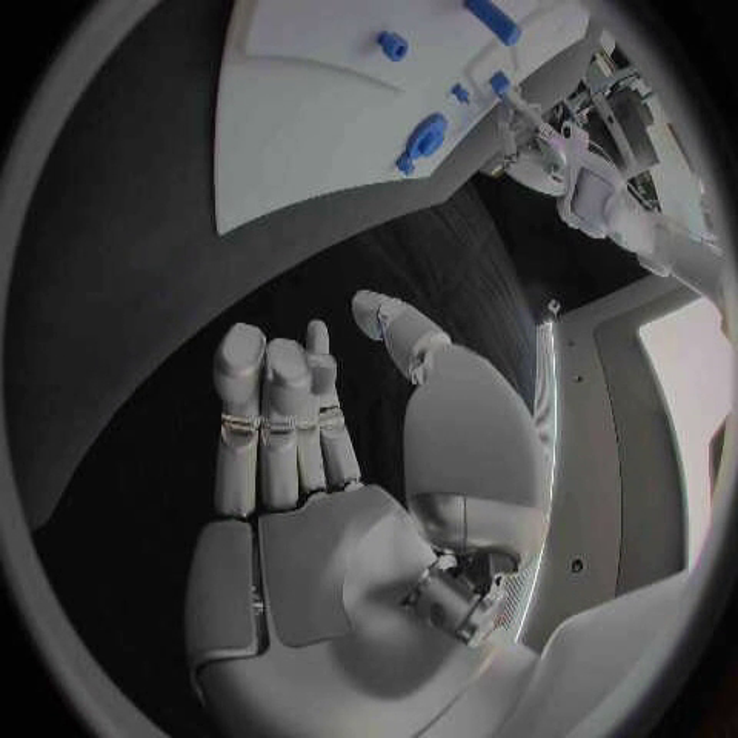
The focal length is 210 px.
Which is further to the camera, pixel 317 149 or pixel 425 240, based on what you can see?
pixel 425 240

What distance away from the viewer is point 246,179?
10.8 centimetres

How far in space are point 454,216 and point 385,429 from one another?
1651mm

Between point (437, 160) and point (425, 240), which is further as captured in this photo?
point (425, 240)

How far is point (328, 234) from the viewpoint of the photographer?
302 mm

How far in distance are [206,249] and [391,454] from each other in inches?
25.89

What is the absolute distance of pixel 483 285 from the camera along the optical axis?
153.3cm

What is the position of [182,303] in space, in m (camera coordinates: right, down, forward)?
(-0.182, -0.051, 0.153)

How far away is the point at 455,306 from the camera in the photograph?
122.3cm

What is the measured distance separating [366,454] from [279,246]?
20.99 inches

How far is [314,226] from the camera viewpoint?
256 millimetres

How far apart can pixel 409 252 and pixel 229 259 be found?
3.490 ft

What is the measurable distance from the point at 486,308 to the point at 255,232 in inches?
67.74

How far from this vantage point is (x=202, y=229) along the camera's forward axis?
0.387ft

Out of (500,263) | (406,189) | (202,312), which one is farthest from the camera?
(500,263)

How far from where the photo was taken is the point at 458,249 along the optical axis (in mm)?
1416

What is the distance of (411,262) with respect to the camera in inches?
41.67

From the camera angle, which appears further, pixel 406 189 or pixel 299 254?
pixel 406 189

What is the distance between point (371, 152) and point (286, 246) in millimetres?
140

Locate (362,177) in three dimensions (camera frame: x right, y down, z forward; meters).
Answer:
(-0.004, -0.185, 0.211)

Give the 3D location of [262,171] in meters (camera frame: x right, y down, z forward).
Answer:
(-0.075, -0.114, 0.113)

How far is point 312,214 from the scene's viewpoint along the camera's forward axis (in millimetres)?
230

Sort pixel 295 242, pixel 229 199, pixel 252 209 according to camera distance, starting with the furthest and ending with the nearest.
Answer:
pixel 295 242, pixel 252 209, pixel 229 199
